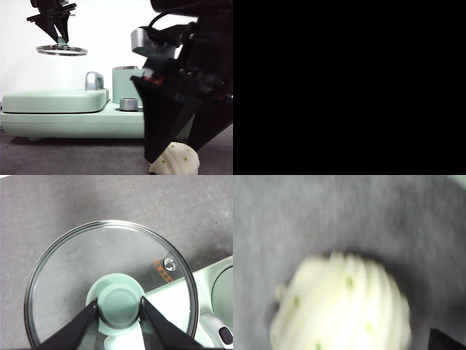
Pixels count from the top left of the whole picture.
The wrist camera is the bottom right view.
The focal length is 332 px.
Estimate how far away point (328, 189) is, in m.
0.140
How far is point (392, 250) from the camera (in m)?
0.138
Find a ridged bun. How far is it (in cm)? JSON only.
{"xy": [341, 332], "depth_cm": 11.3}
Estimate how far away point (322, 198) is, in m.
0.141
